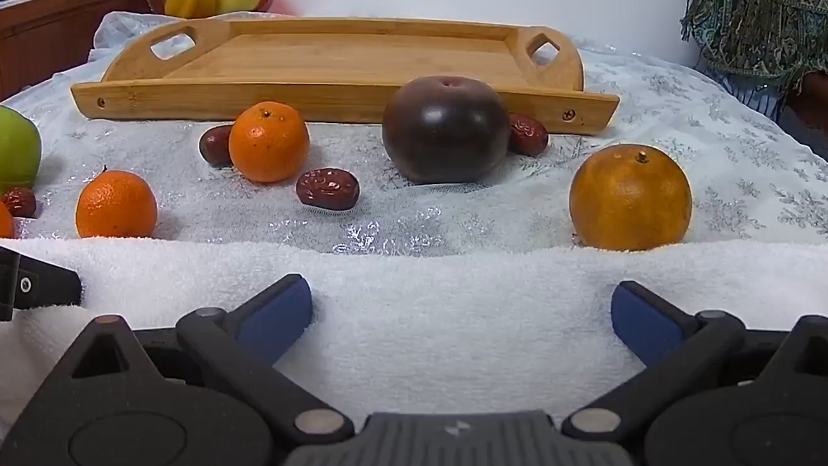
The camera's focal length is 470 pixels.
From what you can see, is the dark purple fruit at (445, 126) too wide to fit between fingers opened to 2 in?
yes
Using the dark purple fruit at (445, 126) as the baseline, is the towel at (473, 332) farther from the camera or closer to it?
closer
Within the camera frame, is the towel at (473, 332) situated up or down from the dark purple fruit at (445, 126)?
down
